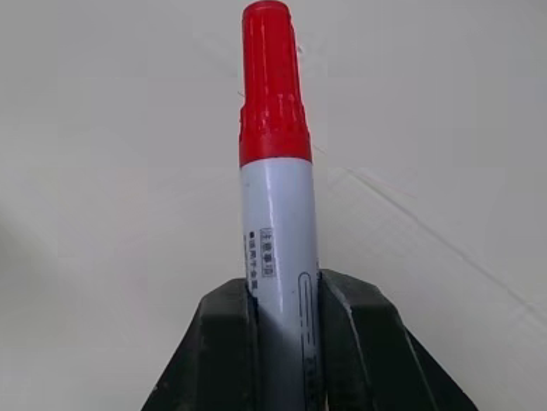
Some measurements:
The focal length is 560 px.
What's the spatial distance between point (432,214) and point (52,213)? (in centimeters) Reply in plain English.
The distance from point (432,214) to point (52,213) is 13.6 cm.

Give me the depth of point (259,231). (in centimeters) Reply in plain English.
Seen from the camera, point (259,231) lies at a depth of 9.3 cm.

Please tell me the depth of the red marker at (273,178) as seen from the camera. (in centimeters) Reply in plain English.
Seen from the camera, the red marker at (273,178) lies at a depth of 9.5 cm.

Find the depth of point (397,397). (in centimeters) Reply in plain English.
Point (397,397) is at a depth of 6.5 cm.

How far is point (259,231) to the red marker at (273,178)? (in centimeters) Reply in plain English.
The vector from point (259,231) to the red marker at (273,178) has a length of 0.9 cm.

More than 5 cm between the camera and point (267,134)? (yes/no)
Yes

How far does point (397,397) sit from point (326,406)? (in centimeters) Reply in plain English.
A straight line from point (326,406) to point (397,397) would be 2.6 cm long.

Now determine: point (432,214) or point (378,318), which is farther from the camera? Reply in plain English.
When point (432,214) and point (378,318) are compared by camera distance, the farther is point (432,214).

